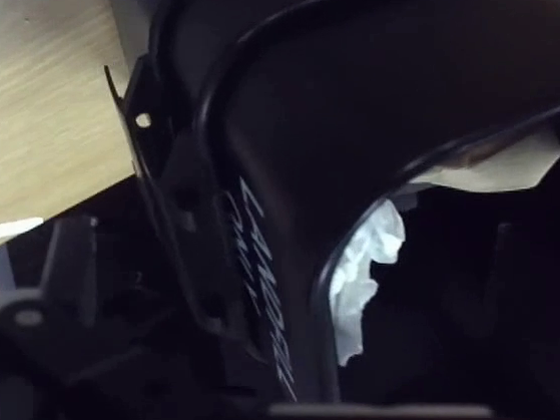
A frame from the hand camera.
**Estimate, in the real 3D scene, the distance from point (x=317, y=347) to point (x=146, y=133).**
11.1 centimeters

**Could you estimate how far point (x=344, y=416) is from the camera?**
10.1 centimeters

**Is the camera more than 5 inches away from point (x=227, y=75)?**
yep

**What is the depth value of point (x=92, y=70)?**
44.0 centimeters

